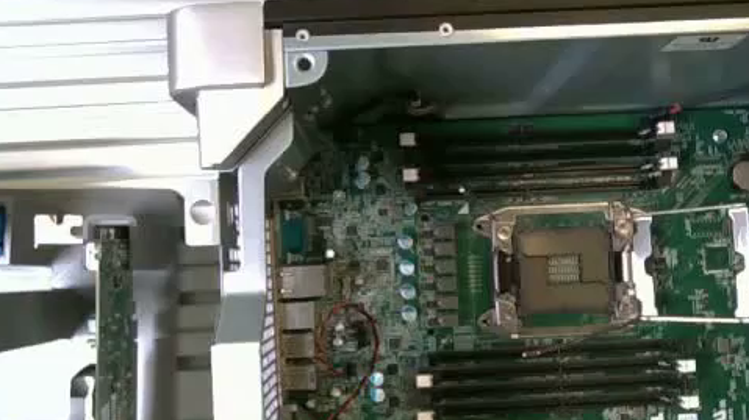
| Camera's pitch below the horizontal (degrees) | 83 degrees |
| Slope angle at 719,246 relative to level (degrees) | 1 degree |
